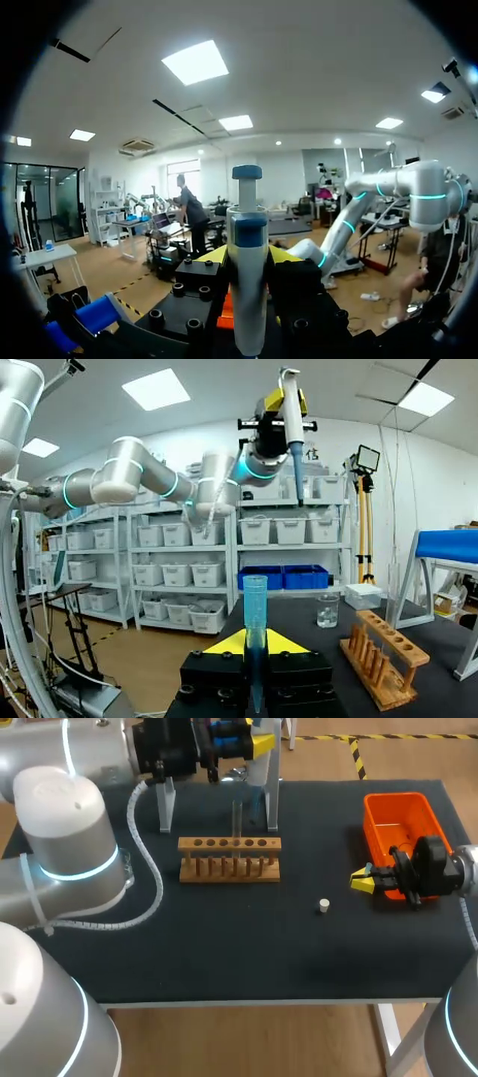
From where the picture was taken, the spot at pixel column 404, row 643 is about 0.2 m away.
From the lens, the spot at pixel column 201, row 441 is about 2.7 m away.
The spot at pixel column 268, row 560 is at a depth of 2.5 m.
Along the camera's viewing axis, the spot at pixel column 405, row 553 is 2.3 m out.
